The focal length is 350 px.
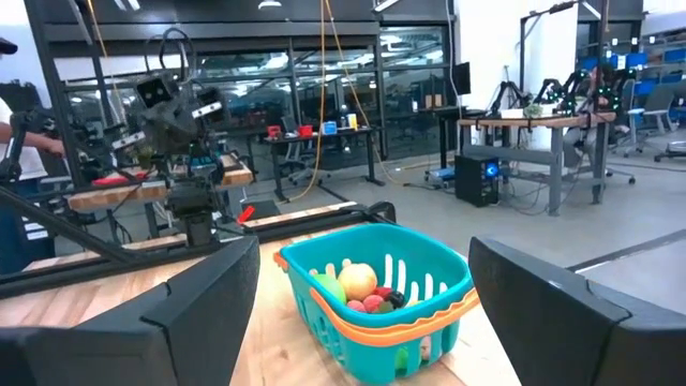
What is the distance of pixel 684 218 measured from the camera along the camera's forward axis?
2.790m

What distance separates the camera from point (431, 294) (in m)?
0.425

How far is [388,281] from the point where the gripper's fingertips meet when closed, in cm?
39.8

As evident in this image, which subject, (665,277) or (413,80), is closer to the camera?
(665,277)

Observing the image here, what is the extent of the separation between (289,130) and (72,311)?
4.310 metres

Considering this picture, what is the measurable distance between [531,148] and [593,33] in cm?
168.0

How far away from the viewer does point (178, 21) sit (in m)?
4.336

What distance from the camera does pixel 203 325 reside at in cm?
7.2

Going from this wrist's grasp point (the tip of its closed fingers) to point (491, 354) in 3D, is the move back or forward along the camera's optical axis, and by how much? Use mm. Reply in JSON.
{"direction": "forward", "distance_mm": 254}

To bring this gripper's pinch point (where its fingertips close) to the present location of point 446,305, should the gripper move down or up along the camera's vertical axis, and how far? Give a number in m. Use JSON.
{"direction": "down", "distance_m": 0.083}

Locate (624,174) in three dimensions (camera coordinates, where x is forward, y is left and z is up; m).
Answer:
(4.142, -3.397, 0.194)

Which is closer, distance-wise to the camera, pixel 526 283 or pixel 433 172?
pixel 526 283

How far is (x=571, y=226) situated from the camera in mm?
2848

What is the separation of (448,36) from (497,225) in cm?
344.3

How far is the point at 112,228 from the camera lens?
162.0 cm

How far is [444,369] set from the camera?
1.144ft

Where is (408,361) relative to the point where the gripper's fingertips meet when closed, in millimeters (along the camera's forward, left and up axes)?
(217, -53, -142)

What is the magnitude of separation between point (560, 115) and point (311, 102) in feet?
10.219

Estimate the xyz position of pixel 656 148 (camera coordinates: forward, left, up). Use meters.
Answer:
(4.559, -4.163, 0.552)

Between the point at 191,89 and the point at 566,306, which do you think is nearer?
the point at 566,306

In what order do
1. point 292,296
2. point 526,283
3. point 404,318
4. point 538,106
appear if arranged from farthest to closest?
point 538,106, point 292,296, point 404,318, point 526,283

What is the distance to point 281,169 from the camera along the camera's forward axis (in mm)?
5230

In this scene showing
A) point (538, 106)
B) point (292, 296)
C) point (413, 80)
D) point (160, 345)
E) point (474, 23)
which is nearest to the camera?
point (160, 345)

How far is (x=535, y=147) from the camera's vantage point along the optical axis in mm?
3446

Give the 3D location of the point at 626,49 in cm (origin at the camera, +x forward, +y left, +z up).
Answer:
(485.8, -401.4, 197.5)

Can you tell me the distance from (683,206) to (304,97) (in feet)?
13.960

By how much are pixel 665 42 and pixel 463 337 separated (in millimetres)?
6413
